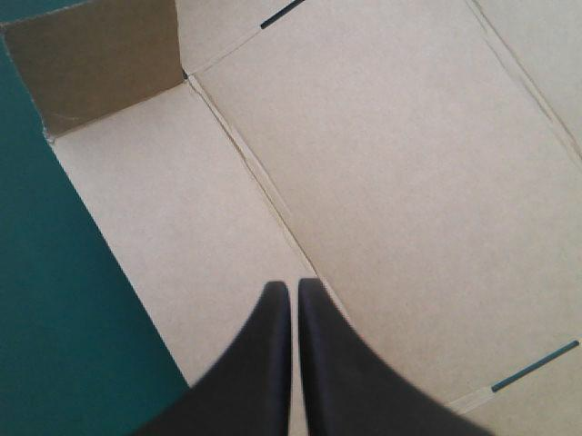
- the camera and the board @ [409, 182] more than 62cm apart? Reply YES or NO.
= NO.
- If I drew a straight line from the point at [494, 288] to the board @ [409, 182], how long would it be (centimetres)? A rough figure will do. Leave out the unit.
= 8
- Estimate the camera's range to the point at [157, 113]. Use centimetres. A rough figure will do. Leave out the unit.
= 31
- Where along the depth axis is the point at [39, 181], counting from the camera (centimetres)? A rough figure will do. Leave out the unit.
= 33
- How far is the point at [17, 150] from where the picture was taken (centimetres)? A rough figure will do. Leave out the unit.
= 33
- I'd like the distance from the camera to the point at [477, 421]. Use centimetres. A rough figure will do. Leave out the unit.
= 29
